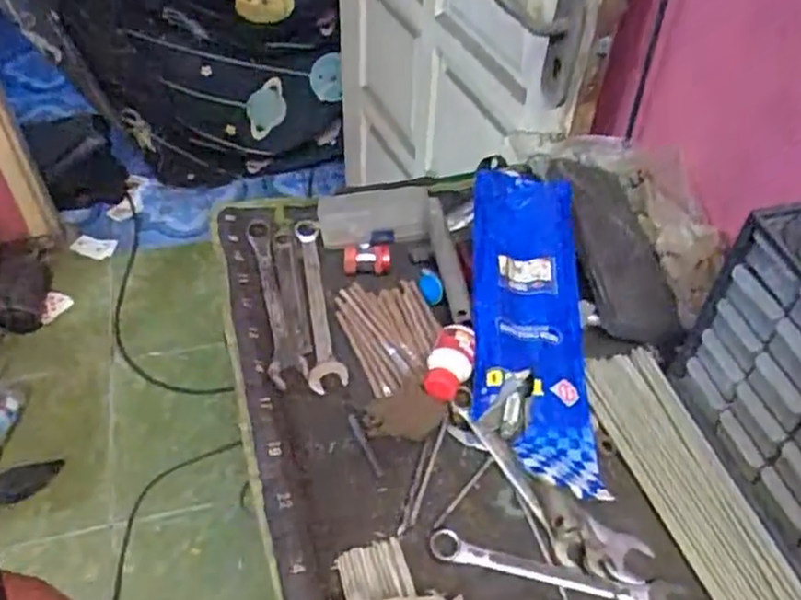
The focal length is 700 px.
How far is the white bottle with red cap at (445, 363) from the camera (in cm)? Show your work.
Edges: (467, 326), (434, 398)
Physical span parallel to the image plane ≈ 7.1 cm
Span in the image = √((467 - 434)² + (398 - 326)²) = 79 px
Distance = focal length · physical span / span in the image = 700 · 7.1 / 79 = 62.9 cm
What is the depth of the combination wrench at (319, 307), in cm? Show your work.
Edges: (309, 220), (323, 394)
Physical span parallel to the image plane ≈ 18.1 cm
Span in the image = √((323 - 309)² + (394 - 220)²) = 175 px
Distance = focal length · physical span / span in the image = 700 · 18.1 / 175 = 72.4 cm
